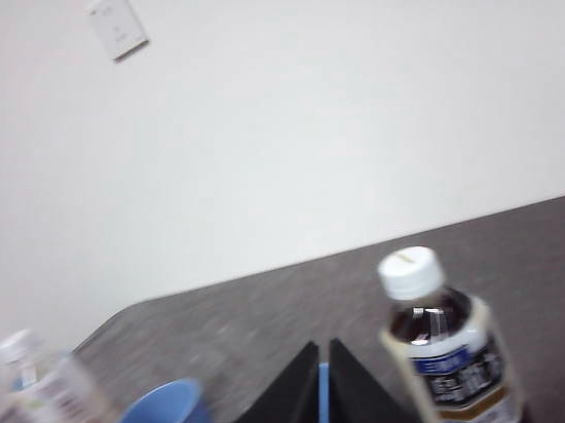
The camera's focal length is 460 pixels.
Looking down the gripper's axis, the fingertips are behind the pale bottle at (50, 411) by 24 cm.
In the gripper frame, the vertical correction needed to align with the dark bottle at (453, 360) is 7 cm down.
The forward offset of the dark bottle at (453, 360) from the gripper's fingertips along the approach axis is 10 cm.
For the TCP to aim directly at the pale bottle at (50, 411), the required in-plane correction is 25 cm to the left and 23 cm down.
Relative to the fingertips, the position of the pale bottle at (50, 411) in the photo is lower.
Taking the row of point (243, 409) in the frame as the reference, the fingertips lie above it.
